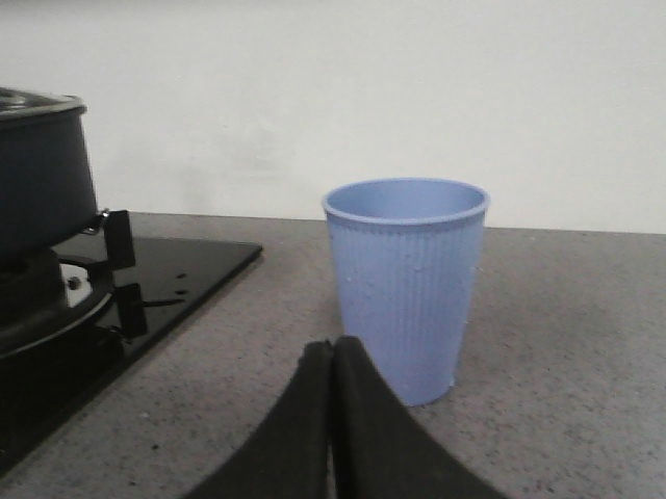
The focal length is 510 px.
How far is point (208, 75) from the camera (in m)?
0.568
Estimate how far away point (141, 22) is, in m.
0.572
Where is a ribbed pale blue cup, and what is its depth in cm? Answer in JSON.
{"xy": [406, 234], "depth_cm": 21.5}
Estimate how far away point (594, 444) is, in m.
0.235
